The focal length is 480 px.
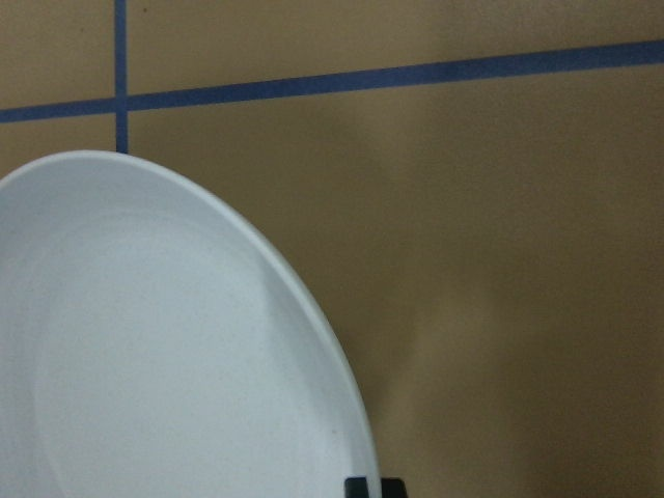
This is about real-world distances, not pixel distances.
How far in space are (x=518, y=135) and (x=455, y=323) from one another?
0.10 m

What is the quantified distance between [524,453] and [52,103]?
37.4cm

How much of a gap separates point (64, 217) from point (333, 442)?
133 millimetres

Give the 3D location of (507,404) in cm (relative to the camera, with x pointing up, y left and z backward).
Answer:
(-8.0, -8.9, -24.3)

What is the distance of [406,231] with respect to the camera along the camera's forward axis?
25.6cm

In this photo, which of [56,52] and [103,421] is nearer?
[103,421]

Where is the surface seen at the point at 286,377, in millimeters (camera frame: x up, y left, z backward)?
(-47, 17, -173)

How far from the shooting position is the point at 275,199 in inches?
11.12

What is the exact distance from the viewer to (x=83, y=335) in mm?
203

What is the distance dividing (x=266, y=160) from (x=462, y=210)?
117 millimetres

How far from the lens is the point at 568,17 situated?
225mm

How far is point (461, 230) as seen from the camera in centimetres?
24.6

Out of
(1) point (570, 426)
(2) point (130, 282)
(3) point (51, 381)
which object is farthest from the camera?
(1) point (570, 426)

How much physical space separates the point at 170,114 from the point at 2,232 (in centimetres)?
14.0

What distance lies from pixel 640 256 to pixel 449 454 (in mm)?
137

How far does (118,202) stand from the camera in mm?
178

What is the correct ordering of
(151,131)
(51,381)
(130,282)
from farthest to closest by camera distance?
(151,131), (51,381), (130,282)

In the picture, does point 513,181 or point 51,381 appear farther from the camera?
point 513,181

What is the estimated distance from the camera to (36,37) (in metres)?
0.34

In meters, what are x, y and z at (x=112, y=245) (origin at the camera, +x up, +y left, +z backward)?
(0.001, 0.087, -0.190)

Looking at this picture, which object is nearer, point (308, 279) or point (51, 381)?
point (51, 381)

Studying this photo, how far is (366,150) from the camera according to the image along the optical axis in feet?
0.86

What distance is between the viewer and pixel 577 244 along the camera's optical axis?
0.23m
